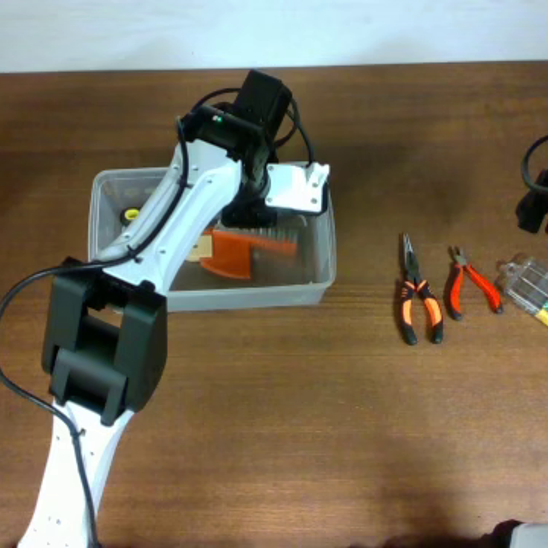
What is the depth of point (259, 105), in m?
0.737
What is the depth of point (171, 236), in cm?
58.8
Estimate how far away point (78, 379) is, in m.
0.587
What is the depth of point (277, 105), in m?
0.761
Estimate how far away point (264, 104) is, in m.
0.737
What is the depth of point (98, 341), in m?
0.584
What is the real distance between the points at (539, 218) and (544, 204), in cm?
1.5
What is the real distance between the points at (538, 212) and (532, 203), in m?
0.015
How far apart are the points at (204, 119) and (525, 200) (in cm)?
37.2
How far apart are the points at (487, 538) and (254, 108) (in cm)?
50.7
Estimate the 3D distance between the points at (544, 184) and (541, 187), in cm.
0.4
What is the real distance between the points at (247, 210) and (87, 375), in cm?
34.0
